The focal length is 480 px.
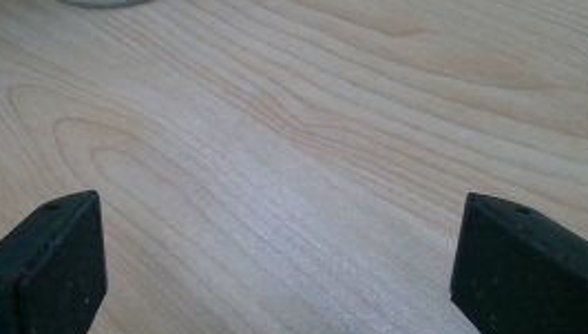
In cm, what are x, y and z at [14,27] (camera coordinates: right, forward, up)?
(-12.0, 19.9, 6.0)

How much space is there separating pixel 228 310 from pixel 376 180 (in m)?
0.063

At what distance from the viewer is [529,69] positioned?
0.192 meters

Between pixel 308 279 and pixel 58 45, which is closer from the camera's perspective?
pixel 308 279

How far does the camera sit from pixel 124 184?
149 mm

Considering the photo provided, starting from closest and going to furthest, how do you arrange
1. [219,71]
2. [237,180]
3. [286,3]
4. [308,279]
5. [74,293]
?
[74,293]
[308,279]
[237,180]
[219,71]
[286,3]

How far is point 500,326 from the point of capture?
86 millimetres

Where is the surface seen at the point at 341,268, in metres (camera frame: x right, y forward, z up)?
(0.013, 0.134, -0.028)

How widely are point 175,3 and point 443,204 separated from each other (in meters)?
0.143

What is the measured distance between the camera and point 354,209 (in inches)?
5.81

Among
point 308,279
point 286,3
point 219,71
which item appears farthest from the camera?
point 286,3

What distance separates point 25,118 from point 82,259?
10.8cm

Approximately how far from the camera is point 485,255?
90 mm

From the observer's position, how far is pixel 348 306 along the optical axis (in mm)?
127

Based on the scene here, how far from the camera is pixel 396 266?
13.6cm

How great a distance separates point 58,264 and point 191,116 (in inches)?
4.09

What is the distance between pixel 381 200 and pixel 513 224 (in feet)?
0.215

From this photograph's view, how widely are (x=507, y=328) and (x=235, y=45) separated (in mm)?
147

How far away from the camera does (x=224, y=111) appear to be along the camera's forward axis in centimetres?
17.2

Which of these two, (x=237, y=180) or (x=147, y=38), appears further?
(x=147, y=38)

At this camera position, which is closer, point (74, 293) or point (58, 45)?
point (74, 293)

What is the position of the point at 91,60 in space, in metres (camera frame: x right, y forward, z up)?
(-0.080, 0.187, 0.042)

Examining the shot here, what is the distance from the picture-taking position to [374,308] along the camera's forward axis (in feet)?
0.418
